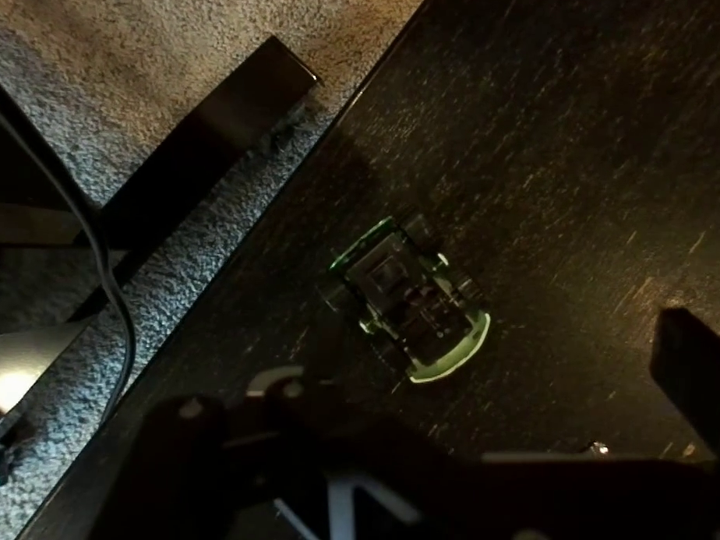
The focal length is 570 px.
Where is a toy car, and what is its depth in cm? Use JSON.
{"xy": [397, 291], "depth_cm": 31.6}
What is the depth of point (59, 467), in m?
0.75
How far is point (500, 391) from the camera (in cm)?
32.9
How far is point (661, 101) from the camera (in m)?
0.33
